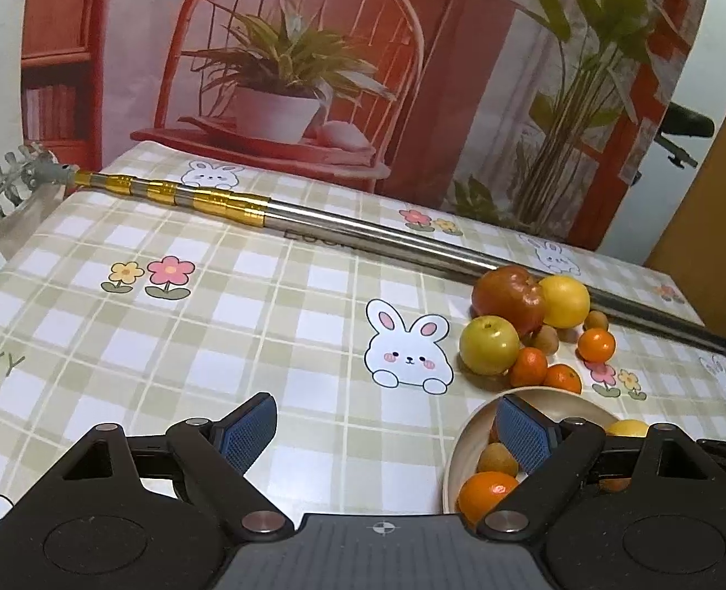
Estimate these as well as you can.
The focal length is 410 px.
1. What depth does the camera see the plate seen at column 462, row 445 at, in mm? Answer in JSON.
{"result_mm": 234}
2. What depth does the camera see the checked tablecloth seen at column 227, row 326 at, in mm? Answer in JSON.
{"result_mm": 292}
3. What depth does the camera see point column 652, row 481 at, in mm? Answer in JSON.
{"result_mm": 59}
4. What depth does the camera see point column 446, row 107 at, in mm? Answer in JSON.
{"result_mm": 628}
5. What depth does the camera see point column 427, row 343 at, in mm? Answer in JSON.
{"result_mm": 332}
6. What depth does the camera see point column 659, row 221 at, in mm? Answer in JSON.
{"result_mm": 974}
